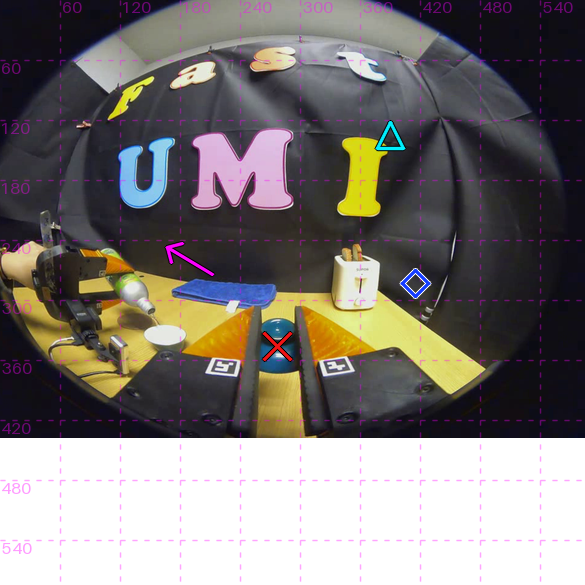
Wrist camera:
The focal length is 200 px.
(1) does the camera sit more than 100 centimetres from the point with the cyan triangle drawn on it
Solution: No.
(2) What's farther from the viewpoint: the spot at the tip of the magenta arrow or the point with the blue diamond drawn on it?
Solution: Depth comparison of the spot at the tip of the magenta arrow and the point with the blue diamond drawn on it: the farther is the spot at the tip of the magenta arrow.
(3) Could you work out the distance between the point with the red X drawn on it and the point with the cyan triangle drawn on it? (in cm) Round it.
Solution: Between the point with the red X drawn on it and the point with the cyan triangle drawn on it, the distance is 77 centimetres.
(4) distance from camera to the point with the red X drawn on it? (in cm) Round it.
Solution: The camera depth at the point with the red X drawn on it is 10 centimetres.
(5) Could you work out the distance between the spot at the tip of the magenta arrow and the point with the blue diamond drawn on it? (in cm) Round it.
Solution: The Euclidean distance from the spot at the tip of the magenta arrow to the point with the blue diamond drawn on it measures 101 centimetres.
